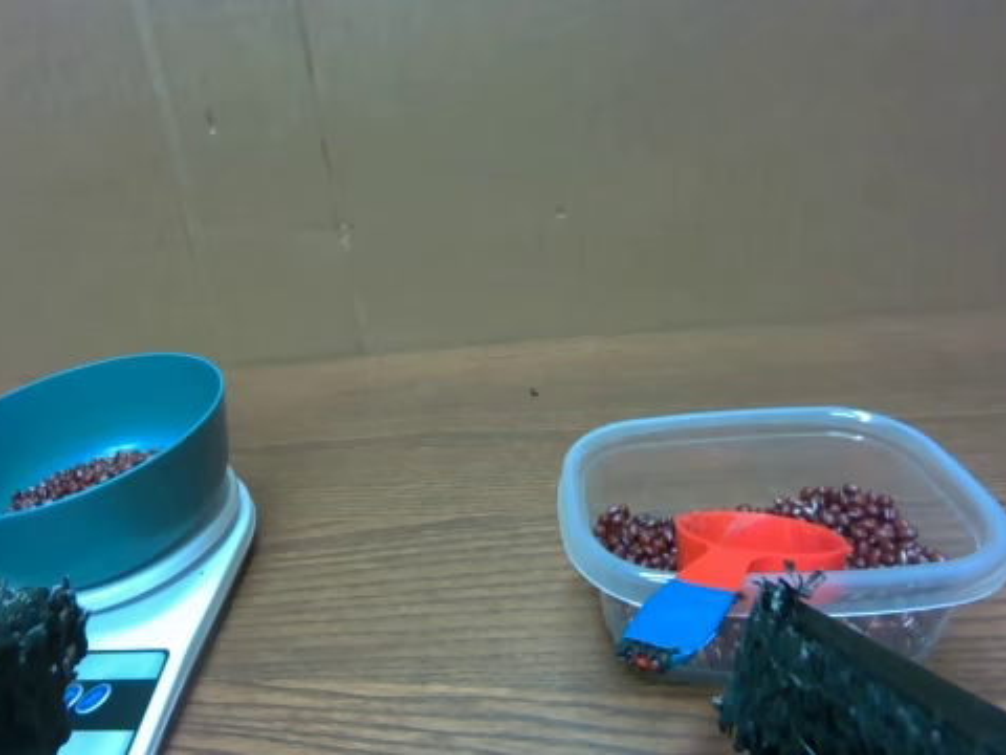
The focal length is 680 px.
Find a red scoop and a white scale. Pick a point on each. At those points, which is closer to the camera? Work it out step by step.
Red scoop: at (786, 544), depth: about 27.5 cm
White scale: at (154, 609), depth: about 34.2 cm
Comparison: 27.5 < 34.2
Closer: red scoop
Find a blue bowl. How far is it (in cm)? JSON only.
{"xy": [130, 401], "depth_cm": 44.1}
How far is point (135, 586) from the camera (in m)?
0.341
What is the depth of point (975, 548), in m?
0.243
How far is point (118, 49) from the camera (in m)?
0.568
